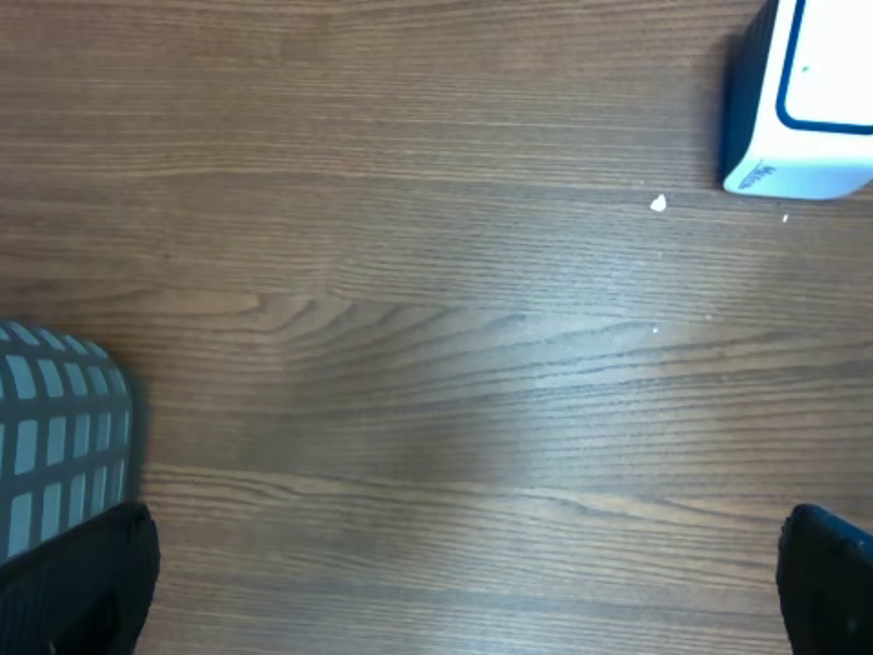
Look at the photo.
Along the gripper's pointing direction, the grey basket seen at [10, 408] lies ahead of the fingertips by 14.4 centimeters.
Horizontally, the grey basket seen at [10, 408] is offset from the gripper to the left.
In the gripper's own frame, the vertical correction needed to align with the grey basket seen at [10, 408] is 7.1 centimeters down.
